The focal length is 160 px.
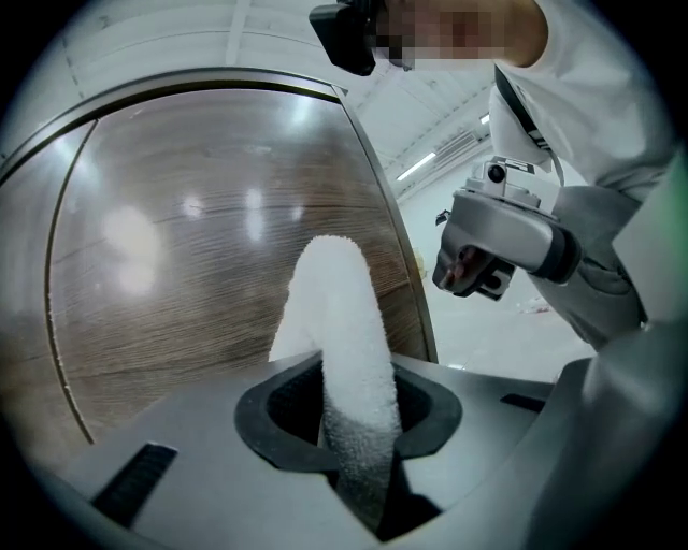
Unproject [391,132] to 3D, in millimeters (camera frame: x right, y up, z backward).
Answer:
(1036, 3295, -2971)

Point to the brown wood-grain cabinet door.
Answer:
(195, 270)

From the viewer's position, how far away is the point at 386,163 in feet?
13.76

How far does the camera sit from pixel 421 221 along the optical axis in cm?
554.3

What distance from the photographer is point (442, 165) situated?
4372mm

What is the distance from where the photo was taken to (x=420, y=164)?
13.374 feet

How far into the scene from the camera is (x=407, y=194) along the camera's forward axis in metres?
5.85

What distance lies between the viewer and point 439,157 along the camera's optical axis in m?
4.10

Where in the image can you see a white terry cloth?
(346,323)

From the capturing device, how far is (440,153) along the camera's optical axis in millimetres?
3928

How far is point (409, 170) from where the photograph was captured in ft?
14.26
